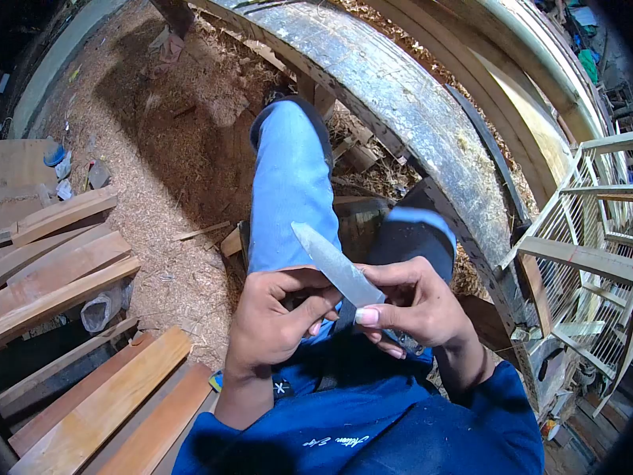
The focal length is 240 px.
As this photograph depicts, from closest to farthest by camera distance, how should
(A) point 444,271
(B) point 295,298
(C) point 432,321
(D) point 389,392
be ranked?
1. (C) point 432,321
2. (B) point 295,298
3. (D) point 389,392
4. (A) point 444,271

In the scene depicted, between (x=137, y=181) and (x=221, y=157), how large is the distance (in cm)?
42.9

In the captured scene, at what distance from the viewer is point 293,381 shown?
0.32 m

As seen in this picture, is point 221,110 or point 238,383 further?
point 221,110

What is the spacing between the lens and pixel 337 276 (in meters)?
0.20

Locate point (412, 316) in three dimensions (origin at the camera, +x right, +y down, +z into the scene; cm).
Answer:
(8.3, 6.6, 18.8)

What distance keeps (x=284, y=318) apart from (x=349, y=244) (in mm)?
361

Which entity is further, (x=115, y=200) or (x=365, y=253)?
(x=115, y=200)

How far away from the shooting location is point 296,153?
0.33 meters

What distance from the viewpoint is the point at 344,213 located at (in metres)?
0.54

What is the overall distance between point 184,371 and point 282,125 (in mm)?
980

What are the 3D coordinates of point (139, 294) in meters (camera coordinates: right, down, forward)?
(-0.778, 0.253, 0.841)

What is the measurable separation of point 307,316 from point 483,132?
1.158 feet

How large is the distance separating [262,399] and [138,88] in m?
1.49

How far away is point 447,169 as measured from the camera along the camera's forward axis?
0.925 ft

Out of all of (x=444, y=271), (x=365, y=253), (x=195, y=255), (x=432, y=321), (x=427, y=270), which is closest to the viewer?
(x=432, y=321)

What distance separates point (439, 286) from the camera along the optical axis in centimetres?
20.3

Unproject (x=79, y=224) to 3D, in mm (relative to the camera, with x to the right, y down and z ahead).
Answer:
(-1082, -69, 714)

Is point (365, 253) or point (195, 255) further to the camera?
point (195, 255)

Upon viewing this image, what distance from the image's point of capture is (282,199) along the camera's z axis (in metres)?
0.33

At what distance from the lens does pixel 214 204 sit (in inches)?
33.90

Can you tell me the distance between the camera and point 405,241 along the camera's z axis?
461mm

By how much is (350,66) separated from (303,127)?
117 mm
